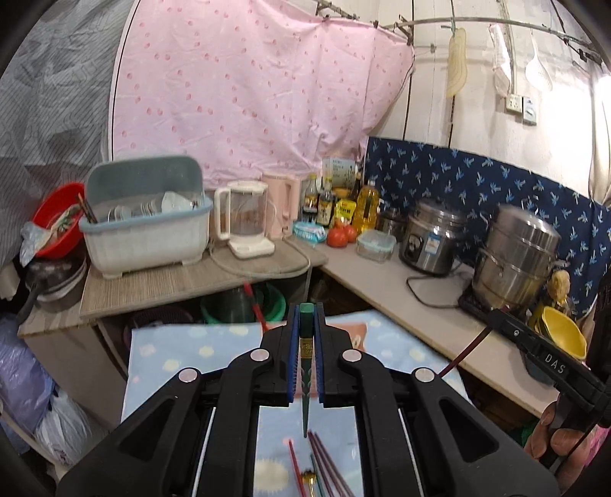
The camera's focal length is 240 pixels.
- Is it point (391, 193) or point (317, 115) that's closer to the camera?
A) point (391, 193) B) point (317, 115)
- B)
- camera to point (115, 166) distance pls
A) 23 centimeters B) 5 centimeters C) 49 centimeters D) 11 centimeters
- C)
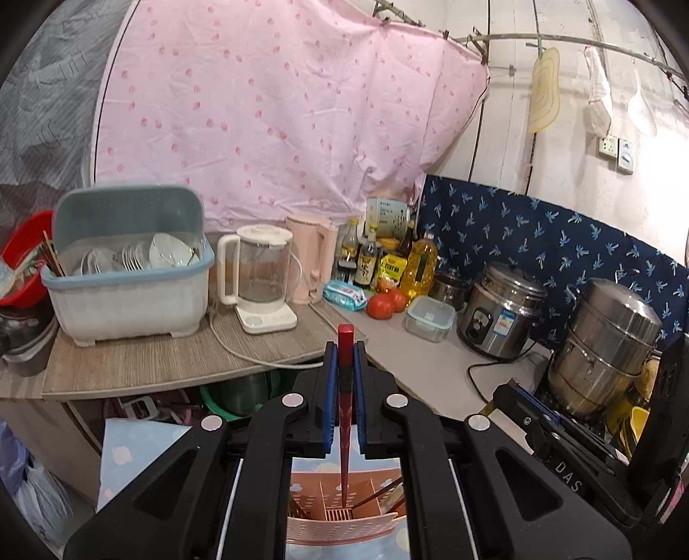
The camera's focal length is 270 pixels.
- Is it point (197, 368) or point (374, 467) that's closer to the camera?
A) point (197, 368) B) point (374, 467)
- B)
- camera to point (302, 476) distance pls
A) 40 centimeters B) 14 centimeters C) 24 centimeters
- C)
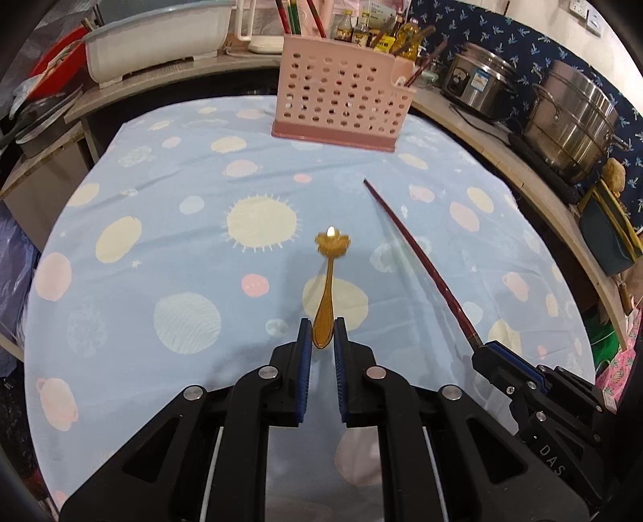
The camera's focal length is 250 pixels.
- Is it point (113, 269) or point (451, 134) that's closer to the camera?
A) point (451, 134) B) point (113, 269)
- B)
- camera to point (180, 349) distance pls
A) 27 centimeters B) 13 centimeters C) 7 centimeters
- B)
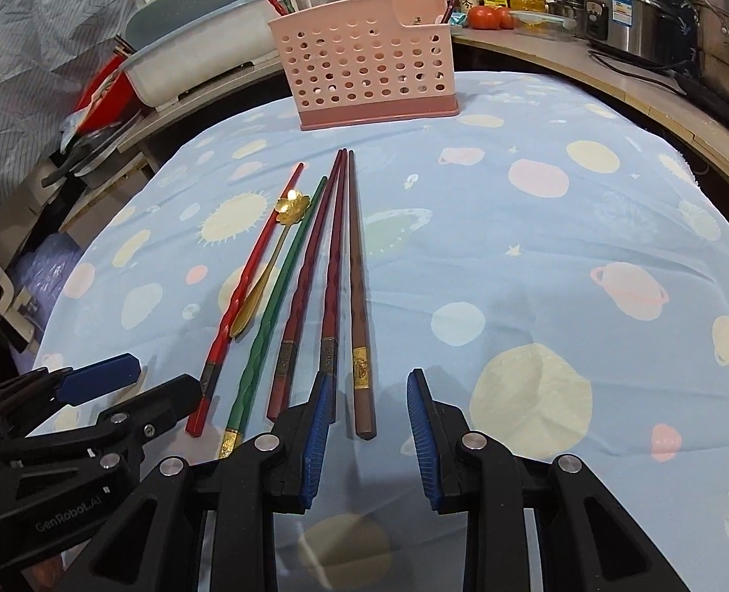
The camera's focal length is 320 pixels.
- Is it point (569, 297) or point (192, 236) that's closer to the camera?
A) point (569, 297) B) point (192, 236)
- A)
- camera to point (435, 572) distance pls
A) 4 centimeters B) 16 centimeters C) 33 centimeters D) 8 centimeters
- D)
